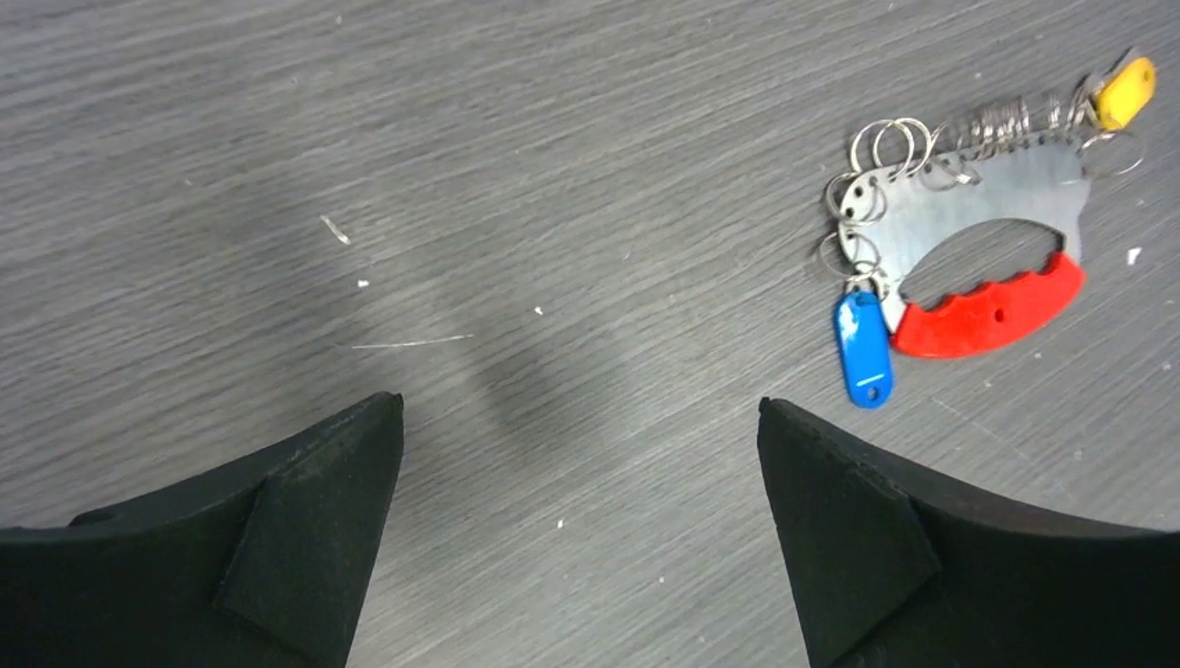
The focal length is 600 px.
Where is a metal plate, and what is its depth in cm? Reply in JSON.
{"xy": [1030, 188], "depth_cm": 27.4}
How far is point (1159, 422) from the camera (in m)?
0.309
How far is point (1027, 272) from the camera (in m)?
0.275
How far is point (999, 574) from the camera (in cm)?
6.2
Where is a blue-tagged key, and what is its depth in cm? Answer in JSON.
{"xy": [862, 334], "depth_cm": 24.2}
